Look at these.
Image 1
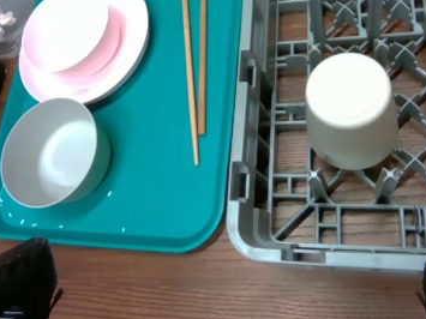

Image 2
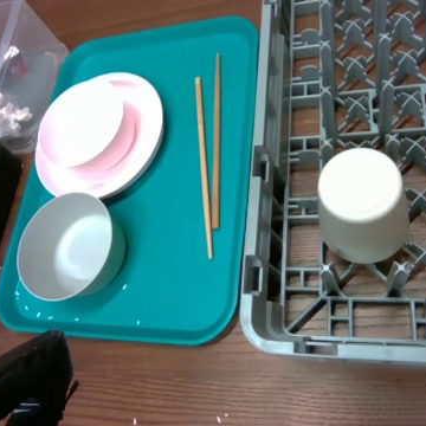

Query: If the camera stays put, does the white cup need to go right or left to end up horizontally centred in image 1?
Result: Left
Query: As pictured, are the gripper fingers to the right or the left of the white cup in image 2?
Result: Left
